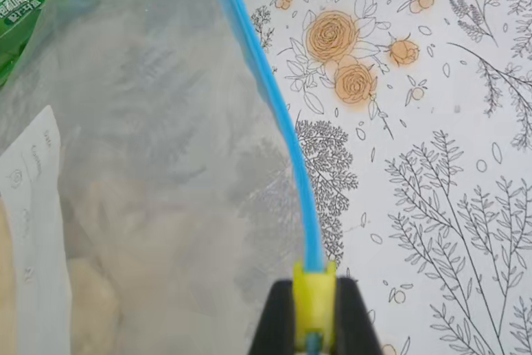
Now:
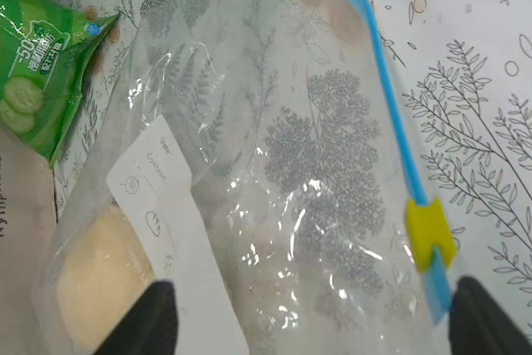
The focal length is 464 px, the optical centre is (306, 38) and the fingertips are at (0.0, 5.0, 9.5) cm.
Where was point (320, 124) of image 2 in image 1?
[299, 163]
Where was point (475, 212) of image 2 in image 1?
[425, 273]
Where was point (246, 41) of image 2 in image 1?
[243, 70]
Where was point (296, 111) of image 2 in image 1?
[278, 146]
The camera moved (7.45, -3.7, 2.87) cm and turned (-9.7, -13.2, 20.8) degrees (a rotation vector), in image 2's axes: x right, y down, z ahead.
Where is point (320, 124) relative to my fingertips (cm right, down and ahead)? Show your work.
In image 1: (299, 163)
Lens distortion: small
With the camera's turn undone = (299, 163) rotated by (9.7, 13.2, -20.8) degrees = (435, 61)
Shift in x = 435 - 320 = 115 px
Pixels from centre = 435 - 306 = 129 px
Depth = (focal length · move right - pixels from centre · move ahead) / shift = (464 · 7.45 - 129 · 2.87) / 115 = (3456.8 - 370.23) / 115 = 3086.57 / 115 = 26.8 cm
Right of the camera ≈ 0.8 cm
Down from the camera ≈ 4.6 cm
Offset = (right, down, depth) - fingertips = (0.8, 4.6, 26.8) - (0.0, 5.0, 9.5) = (0.8, -0.4, 17.3) cm
Between the fingers? no
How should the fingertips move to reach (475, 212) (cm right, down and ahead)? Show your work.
In image 1: (425, 273)
Lens distortion: small
With the camera's turn undone = (425, 273) rotated by (9.7, 13.2, -20.8) degrees = (603, 124)
Shift in x = 603 - 475 = 128 px
Pixels from centre = 603 - 306 = 297 px
Depth = (focal length · move right - pixels from centre · move ahead) / shift = (464 · 7.45 - 297 · 2.87) / 128 = (3456.8 - 852.39) / 128 = 2604.41 / 128 = 20.3 cm
Right of the camera ≈ 7.4 cm
Down from the camera ≈ 7.1 cm
Offset = (right, down, depth) - fingertips = (7.4, 7.1, 20.3) - (0.0, 5.0, 9.5) = (7.4, 2.1, 10.8) cm
Between the fingers? no
